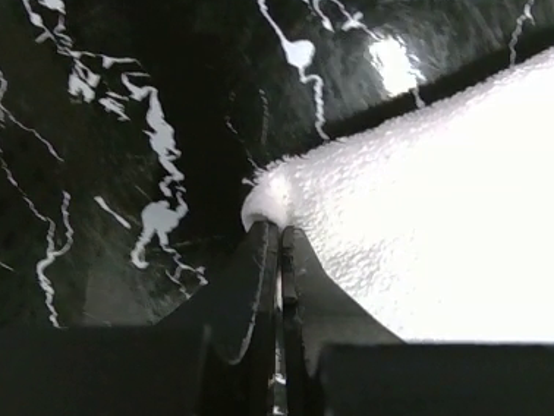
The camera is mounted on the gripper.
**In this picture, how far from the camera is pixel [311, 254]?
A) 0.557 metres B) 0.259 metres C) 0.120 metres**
C) 0.120 metres

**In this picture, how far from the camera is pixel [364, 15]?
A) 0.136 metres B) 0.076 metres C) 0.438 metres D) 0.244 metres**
A) 0.136 metres

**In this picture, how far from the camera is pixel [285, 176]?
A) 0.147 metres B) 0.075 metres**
A) 0.147 metres

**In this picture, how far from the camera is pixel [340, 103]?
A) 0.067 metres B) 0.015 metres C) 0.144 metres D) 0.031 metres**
C) 0.144 metres

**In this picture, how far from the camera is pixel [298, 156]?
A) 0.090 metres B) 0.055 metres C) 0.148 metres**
C) 0.148 metres

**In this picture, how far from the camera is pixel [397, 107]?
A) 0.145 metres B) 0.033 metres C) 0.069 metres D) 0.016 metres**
A) 0.145 metres

